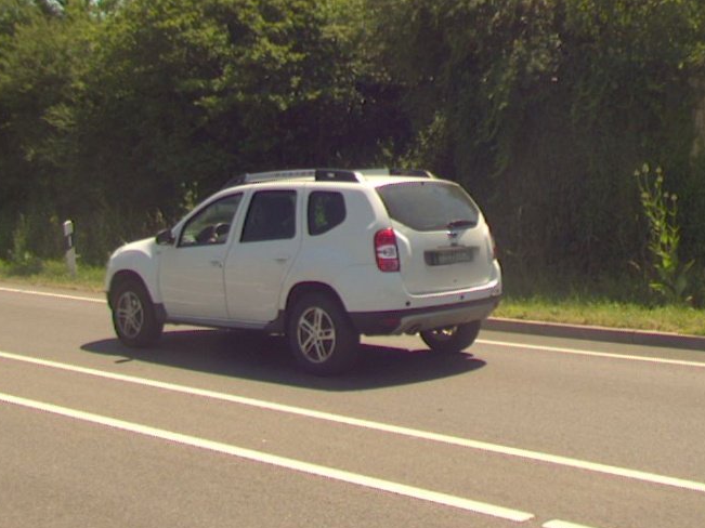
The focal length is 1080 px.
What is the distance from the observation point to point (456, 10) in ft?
53.6

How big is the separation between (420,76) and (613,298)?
12621 mm

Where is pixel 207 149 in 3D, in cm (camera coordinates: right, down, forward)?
(-295, -229, 2207)

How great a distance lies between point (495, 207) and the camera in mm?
7700

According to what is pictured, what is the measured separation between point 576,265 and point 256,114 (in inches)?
582

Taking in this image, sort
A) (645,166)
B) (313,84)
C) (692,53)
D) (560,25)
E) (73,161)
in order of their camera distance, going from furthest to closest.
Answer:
(73,161), (313,84), (560,25), (692,53), (645,166)

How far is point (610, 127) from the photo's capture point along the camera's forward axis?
46.1ft

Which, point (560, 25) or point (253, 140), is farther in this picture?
point (253, 140)

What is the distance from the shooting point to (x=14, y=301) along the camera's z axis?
15.5 metres

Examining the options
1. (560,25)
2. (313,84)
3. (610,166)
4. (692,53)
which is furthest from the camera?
(313,84)

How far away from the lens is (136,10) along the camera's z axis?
74.4 feet

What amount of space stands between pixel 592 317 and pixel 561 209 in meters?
0.79

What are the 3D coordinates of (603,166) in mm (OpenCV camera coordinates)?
(3316, -1254, 14101)

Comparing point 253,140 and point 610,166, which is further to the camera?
point 253,140

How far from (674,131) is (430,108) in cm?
651

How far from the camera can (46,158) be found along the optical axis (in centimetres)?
2552

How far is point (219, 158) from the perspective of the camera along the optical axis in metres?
21.8

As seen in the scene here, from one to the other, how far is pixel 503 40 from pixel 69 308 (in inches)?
278

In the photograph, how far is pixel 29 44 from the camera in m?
27.0

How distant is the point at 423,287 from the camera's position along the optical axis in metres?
7.92

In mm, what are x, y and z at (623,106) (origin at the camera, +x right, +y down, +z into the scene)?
(3575, -2013, 14034)

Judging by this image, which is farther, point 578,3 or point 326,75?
point 326,75

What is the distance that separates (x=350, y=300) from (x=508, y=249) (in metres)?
1.54
